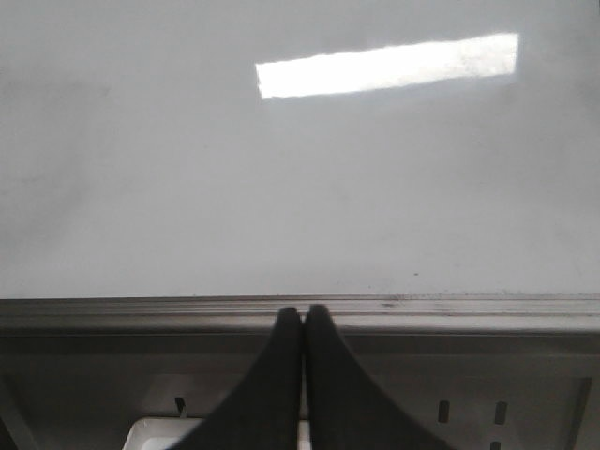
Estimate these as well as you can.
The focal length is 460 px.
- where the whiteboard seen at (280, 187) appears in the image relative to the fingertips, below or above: above
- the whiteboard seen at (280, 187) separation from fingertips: 162 mm
